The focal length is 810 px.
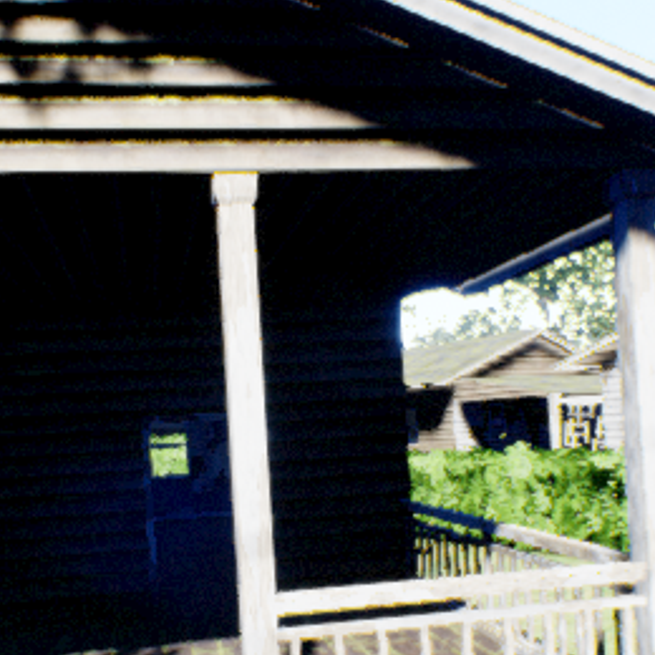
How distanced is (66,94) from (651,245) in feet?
11.7

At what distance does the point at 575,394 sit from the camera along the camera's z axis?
2989 centimetres

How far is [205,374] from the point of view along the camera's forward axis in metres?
9.45

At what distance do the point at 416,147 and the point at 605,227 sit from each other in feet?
7.09

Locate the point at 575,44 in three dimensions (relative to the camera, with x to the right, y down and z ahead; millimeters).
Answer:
(1280, -1455, 4572)

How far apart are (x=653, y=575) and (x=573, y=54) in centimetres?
306

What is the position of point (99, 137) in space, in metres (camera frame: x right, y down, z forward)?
(-1.28, -1.03, 4.54)

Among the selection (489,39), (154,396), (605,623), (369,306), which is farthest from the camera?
(605,623)

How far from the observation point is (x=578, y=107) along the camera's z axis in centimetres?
512

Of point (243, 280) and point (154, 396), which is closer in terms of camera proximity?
point (243, 280)

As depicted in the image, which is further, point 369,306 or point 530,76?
point 369,306

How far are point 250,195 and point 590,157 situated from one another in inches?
83.4

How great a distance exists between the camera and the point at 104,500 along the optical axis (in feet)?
29.5

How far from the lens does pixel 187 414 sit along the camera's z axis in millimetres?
9317

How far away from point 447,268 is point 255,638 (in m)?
4.62

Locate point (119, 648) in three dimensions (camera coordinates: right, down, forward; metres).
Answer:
(-2.02, 3.11, 7.34)

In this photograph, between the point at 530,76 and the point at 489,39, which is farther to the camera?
the point at 530,76

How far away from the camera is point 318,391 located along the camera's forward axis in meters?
9.73

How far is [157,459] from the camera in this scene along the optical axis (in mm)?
26051

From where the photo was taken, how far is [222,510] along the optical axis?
19015 millimetres

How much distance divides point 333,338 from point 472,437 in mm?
25028

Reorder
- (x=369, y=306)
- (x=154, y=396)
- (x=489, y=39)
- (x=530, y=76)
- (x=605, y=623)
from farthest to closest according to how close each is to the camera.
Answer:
1. (x=605, y=623)
2. (x=369, y=306)
3. (x=154, y=396)
4. (x=530, y=76)
5. (x=489, y=39)

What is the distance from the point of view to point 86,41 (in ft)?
15.1
